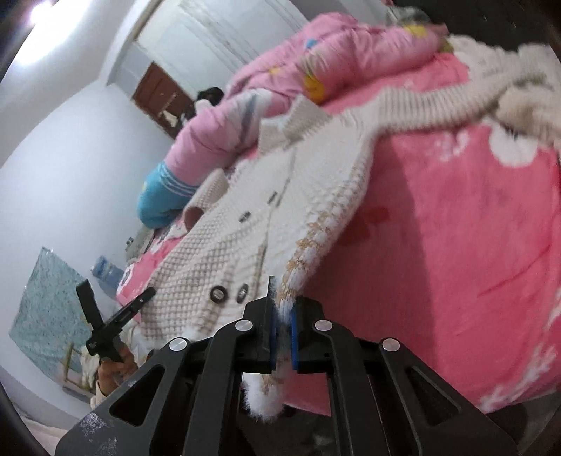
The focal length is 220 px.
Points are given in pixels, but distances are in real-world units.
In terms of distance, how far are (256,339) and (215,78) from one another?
2.730 m

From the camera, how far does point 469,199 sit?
0.502 feet

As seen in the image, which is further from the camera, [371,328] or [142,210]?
[142,210]

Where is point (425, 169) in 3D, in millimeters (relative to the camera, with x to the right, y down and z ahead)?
(168, -74, 212)

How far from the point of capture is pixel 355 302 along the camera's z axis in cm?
18.6

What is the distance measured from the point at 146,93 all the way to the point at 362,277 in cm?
349.8

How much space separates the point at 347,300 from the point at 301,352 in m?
0.139

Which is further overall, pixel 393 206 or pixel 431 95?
pixel 431 95

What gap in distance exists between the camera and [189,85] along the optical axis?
2.034 m

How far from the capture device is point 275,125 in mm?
548

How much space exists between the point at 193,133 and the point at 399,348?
88.1 centimetres

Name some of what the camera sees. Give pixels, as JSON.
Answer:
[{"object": "coat", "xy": [245, 224]}]

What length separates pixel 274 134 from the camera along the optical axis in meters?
0.556

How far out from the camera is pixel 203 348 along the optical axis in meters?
0.069

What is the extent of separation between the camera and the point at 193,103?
118.3 centimetres

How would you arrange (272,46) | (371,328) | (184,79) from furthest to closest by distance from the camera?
(184,79) > (272,46) > (371,328)

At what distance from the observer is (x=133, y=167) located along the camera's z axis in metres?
2.220

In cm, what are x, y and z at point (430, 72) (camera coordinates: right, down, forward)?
(36.6, -39.9, 33.7)
